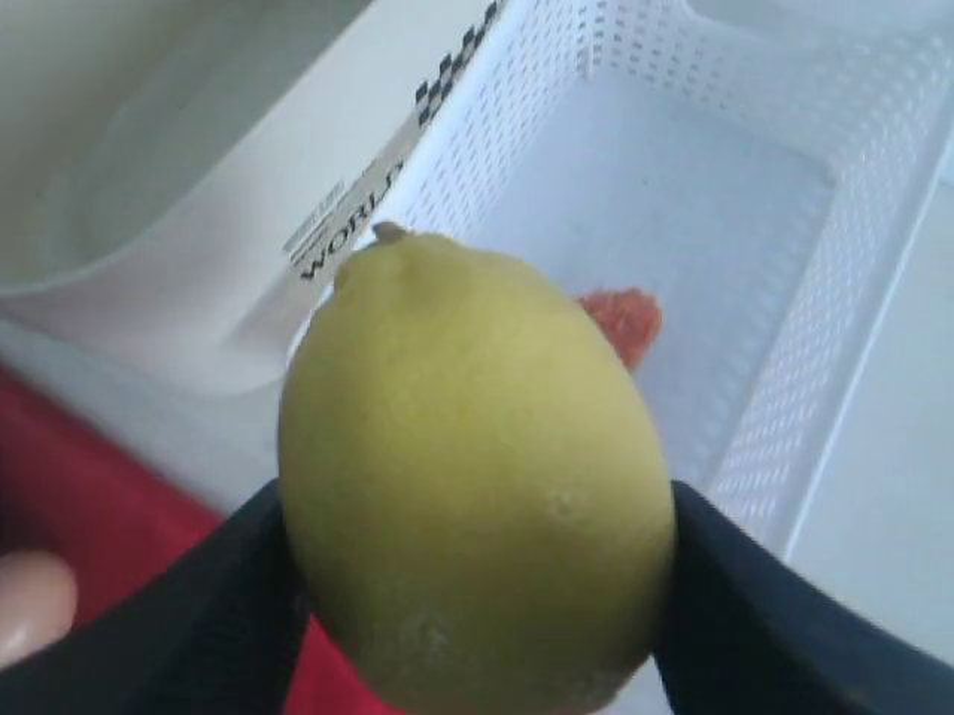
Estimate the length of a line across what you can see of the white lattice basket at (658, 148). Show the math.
Actual span: about 14.5 cm
Opposite edges: (434, 122), (885, 301)
Span in pixels = sqrt((885 - 434)^2 + (301 - 122)^2) = 485 px
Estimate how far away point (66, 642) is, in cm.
7.2
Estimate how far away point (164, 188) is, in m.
0.335
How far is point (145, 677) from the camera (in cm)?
6.5
